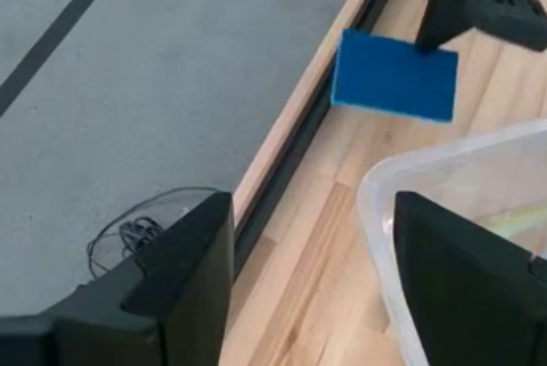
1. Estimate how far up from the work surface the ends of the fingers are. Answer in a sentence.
The tool tip's height over the work surface is 14.1 in.
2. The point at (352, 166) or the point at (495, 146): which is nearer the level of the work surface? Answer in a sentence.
Of the point at (352, 166) and the point at (495, 146), the point at (352, 166) is lower.
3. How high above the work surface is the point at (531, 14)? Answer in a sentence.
Measured up from the work surface, the point at (531, 14) is at 7.5 in.
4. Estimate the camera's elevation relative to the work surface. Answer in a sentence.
The lens's height over the work surface is 18.4 in.
